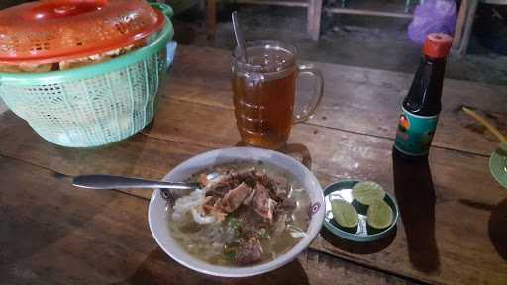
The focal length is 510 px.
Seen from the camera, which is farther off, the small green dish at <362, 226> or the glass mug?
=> glass mug
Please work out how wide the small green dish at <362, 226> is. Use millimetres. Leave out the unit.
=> 75
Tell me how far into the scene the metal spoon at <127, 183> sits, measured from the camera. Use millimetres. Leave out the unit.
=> 524
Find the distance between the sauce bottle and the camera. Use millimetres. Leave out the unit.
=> 562
